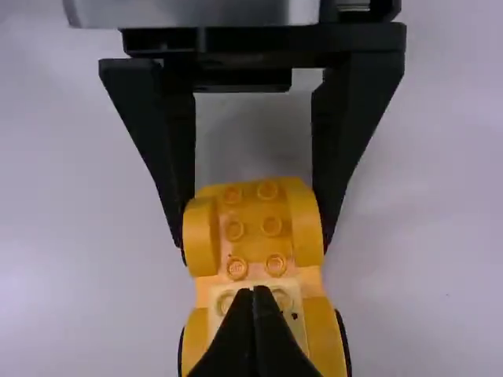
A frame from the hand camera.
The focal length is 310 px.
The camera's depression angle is 64 degrees.
